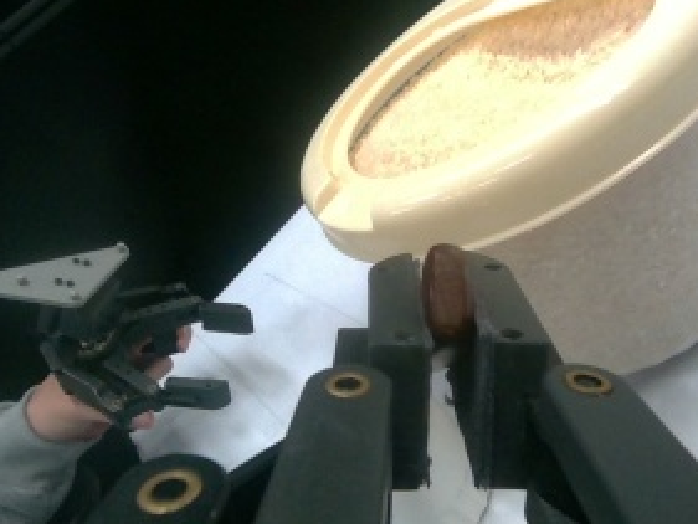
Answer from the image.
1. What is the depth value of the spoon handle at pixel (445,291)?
9.3 centimetres.
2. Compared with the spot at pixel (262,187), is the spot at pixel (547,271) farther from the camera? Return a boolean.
False
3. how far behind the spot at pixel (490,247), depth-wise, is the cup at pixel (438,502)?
4.3 centimetres.
